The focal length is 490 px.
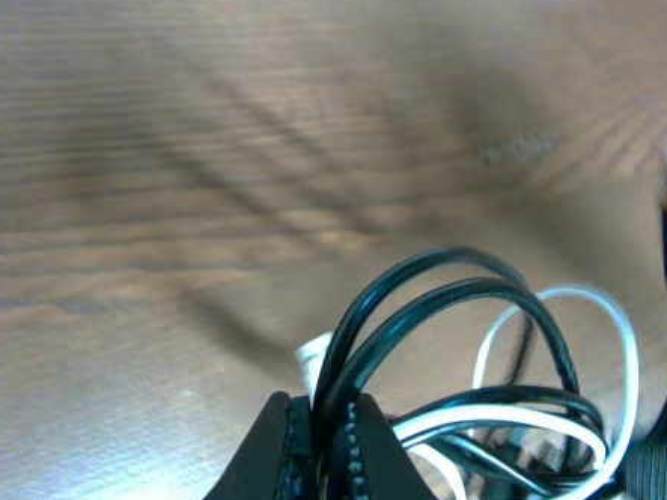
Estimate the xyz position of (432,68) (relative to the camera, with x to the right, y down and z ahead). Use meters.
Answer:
(0.078, -0.143, 0.385)

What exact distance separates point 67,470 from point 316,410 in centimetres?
20.5

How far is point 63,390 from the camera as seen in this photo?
9.29 inches

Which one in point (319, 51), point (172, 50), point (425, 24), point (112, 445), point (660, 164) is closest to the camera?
point (112, 445)

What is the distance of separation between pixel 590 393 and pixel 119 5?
43.2 centimetres

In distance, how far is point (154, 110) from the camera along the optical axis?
28.3cm

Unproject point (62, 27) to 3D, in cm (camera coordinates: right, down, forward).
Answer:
(-15.2, -12.5, 26.9)

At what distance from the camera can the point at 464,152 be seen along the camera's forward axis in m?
0.38

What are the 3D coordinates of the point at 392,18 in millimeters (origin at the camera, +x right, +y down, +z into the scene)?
(45, -178, 377)

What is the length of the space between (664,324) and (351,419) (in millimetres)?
472

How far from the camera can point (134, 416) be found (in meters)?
0.25

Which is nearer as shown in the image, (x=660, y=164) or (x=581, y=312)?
(x=581, y=312)

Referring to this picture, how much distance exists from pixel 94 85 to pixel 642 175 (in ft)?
1.58

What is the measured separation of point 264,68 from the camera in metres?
0.32

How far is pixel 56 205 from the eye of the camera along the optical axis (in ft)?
0.82

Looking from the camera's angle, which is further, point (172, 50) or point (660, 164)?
point (660, 164)

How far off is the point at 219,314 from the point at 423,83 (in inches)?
9.28

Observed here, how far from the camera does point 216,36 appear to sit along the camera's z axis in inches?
12.16

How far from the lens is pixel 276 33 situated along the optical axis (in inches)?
12.95

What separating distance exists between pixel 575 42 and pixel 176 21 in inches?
14.93

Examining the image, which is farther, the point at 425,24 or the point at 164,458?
the point at 425,24

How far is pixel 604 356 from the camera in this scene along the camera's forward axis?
40.5 centimetres

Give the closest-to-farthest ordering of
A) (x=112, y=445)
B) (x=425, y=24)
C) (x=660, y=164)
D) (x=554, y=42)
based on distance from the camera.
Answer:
(x=112, y=445)
(x=425, y=24)
(x=554, y=42)
(x=660, y=164)
